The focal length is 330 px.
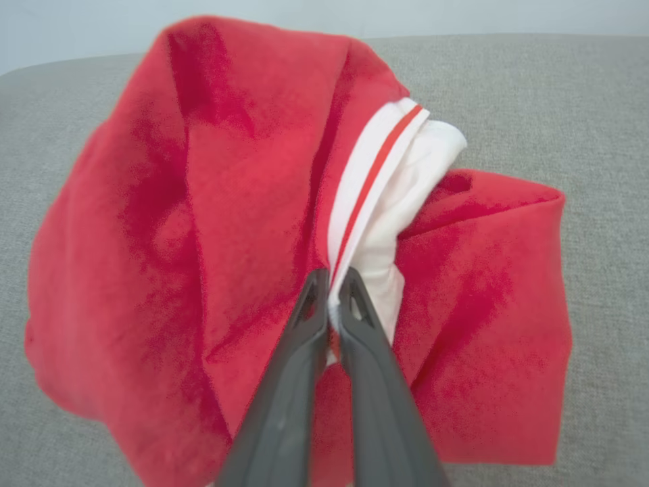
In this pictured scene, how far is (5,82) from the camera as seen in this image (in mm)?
434

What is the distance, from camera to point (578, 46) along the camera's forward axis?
252mm

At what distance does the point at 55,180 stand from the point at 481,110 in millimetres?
310

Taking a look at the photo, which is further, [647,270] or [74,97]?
[74,97]

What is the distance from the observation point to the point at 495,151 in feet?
0.636

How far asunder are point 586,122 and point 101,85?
0.409 meters

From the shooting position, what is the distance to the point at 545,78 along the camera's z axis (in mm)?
231

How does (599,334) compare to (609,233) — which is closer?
(599,334)

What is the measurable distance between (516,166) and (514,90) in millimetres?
77

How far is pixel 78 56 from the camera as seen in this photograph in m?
0.625

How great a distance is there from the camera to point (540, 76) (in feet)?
0.764

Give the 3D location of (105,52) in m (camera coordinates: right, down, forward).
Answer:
(-0.377, -0.329, 0.606)

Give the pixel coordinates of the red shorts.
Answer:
(230, 203)

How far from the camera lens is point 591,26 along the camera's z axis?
0.395 m

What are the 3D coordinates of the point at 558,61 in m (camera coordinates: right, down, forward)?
(0.175, -0.136, 0.242)

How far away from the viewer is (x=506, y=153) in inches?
7.55

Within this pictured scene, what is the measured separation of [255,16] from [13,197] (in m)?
0.401
